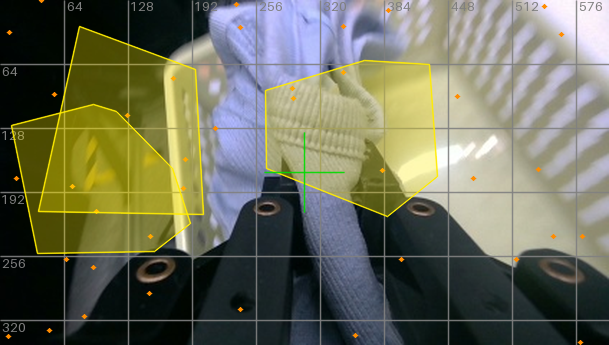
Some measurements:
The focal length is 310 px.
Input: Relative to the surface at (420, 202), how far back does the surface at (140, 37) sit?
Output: roughly 47.2 inches
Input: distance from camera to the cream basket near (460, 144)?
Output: roughly 8.9 inches
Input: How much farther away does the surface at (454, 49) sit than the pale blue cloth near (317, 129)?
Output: roughly 5.6 inches
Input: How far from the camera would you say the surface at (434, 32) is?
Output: roughly 9.6 inches
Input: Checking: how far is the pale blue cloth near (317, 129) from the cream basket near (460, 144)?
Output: roughly 6.8 inches
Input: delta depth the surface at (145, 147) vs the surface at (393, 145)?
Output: roughly 37.7 inches
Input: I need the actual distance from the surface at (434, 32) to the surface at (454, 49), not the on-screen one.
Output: roughly 0.9 inches
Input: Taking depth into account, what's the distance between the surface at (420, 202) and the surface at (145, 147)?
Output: roughly 50.9 inches
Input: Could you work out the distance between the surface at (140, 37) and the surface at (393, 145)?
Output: roughly 54.7 inches
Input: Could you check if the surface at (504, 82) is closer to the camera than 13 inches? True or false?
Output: true
